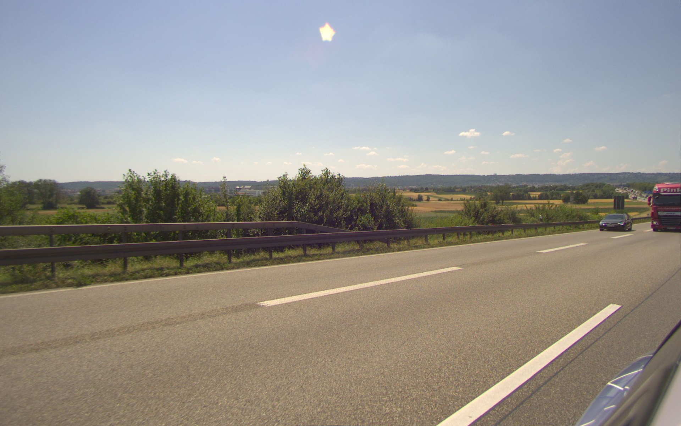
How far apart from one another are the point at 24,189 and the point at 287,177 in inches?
350

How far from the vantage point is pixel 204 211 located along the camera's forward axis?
41.7ft

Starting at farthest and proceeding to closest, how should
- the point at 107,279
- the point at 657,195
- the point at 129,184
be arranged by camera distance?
the point at 657,195
the point at 129,184
the point at 107,279

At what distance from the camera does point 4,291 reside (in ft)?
21.3

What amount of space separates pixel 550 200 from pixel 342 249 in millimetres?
35410

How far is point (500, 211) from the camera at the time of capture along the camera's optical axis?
95.7ft

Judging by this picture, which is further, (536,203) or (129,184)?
(536,203)

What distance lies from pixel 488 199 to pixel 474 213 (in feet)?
11.1

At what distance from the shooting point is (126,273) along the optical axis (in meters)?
7.81

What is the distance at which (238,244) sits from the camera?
9.87 metres

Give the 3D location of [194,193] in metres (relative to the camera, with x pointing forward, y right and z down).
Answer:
(13.37, -5.38, -0.56)

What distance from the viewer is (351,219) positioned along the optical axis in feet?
60.4

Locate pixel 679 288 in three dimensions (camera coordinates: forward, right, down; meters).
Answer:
(6.88, 6.72, 1.49)

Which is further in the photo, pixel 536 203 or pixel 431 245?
pixel 536 203

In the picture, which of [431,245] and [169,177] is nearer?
[169,177]

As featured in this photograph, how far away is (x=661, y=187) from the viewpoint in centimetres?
2874

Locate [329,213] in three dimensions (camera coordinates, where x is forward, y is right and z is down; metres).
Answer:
(15.38, -0.29, 0.21)

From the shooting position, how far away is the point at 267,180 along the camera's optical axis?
14481 mm

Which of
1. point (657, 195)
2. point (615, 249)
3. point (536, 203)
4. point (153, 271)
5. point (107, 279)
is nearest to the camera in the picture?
point (107, 279)

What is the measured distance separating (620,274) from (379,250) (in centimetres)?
708

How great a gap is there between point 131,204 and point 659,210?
3719cm

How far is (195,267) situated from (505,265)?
833 centimetres

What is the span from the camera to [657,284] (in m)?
7.22
